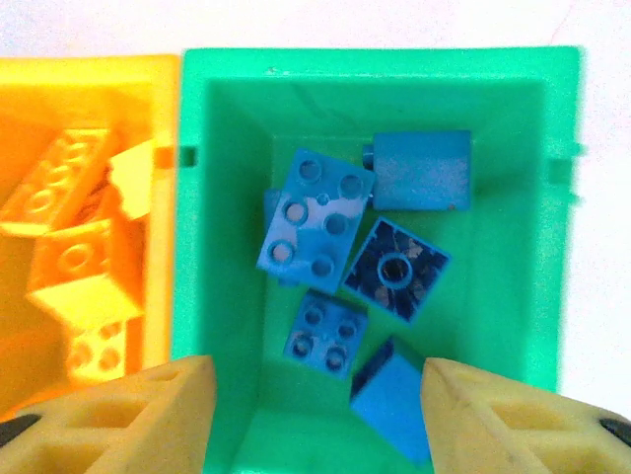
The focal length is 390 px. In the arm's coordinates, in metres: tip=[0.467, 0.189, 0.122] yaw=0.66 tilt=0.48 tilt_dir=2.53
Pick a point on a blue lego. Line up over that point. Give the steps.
Blue lego: at (395, 271)
Going straight down, the gripper lands at: (346, 309)
Gap right in the picture ≈ 0.020 m
Gap up in the picture ≈ 0.020 m
Picture right, in the arm's axes = (cos(yaw), sin(yaw)) = (cos(0.66), sin(0.66)) = (0.790, 0.613)
Picture up, in the arm's axes = (-sin(yaw), cos(yaw)) = (-0.613, 0.790)
Move = gap right × picture right + gap up × picture up = 0.020 × (0.790, 0.613) + 0.020 × (-0.613, 0.790) = (0.004, 0.028) m
Goal = tip + move = (0.467, 0.189) + (0.004, 0.028) = (0.471, 0.217) m
Distance to move = √(0.004² + 0.028²) = 0.028 m
Lined up already (within 0.02 m)? 0.028 ≥ 0.02, so no
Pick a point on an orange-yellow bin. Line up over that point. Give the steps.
Orange-yellow bin: at (125, 96)
Going straight down, the gripper lands at: (346, 309)
Gap right in the picture ≈ -0.079 m
Gap up in the picture ≈ 0.086 m
Picture right, in the arm's axes = (cos(yaw), sin(yaw)) = (cos(0.66), sin(0.66)) = (0.790, 0.613)
Picture up, in the arm's axes = (-sin(yaw), cos(yaw)) = (-0.613, 0.790)
Move = gap right × picture right + gap up × picture up = -0.079 × (0.790, 0.613) + 0.086 × (-0.613, 0.790) = (-0.115, 0.020) m
Goal = tip + move = (0.467, 0.189) + (-0.115, 0.020) = (0.352, 0.209) m
Distance to move = √((-0.115)² + 0.020²) = 0.117 m
Lined up already (within 0.02 m)? 0.117 ≥ 0.02, so no
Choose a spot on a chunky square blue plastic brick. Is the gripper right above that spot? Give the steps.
Chunky square blue plastic brick: at (318, 212)
Going straight down, the gripper lands at: (346, 309)
Gap right in the picture ≈ -0.008 m
Gap up in the picture ≈ 0.042 m
Picture right, in the arm's axes = (cos(yaw), sin(yaw)) = (cos(0.66), sin(0.66)) = (0.790, 0.613)
Picture up, in the arm's axes = (-sin(yaw), cos(yaw)) = (-0.613, 0.790)
Move = gap right × picture right + gap up × picture up = -0.008 × (0.790, 0.613) + 0.042 × (-0.613, 0.790) = (-0.032, 0.028) m
Goal = tip + move = (0.467, 0.189) + (-0.032, 0.028) = (0.435, 0.217) m
Distance to move = √((-0.032)² + 0.028²) = 0.043 m
Lined up (within 0.02 m)? 0.043 ≥ 0.02, so no
